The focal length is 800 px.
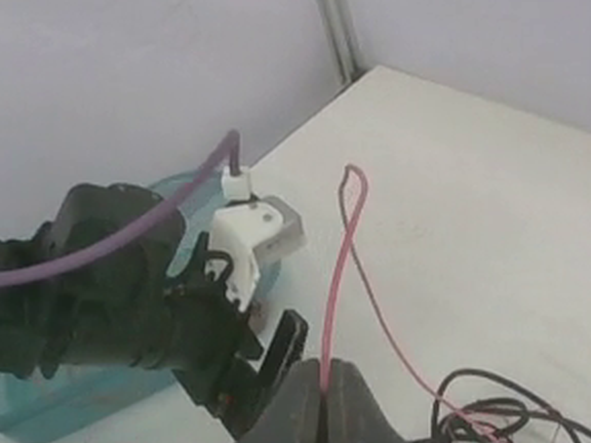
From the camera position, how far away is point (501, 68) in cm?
96.7

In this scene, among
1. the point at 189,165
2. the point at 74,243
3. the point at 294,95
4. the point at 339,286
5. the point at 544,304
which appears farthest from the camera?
the point at 294,95

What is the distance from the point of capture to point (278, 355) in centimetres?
54.9

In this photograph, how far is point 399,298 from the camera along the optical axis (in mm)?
823

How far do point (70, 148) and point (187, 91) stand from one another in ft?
0.549

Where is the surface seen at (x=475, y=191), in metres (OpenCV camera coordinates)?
(0.204, -0.033, 0.908)

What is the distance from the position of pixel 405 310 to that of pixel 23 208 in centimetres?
44.9

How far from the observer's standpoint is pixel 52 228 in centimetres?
48.1

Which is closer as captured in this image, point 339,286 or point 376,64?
point 339,286

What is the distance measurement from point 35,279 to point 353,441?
0.385 m

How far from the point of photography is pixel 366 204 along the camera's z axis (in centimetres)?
94.3

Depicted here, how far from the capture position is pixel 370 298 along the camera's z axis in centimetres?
83.4

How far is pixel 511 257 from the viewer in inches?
32.34

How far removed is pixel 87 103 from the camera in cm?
93.3

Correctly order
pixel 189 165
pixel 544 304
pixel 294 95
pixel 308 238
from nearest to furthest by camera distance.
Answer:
1. pixel 544 304
2. pixel 308 238
3. pixel 189 165
4. pixel 294 95

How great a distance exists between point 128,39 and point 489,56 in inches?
16.68

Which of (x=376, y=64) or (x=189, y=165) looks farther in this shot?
(x=376, y=64)

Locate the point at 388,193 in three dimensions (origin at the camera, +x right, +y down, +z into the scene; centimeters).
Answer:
(11.0, -3.1, 94.5)

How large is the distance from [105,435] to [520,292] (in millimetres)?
440

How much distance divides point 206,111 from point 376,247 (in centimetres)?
31.2

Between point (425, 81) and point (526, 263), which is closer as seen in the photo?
point (526, 263)

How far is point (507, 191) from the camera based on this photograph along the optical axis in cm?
89.3

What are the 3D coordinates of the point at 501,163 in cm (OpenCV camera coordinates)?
(24.0, -6.7, 93.0)
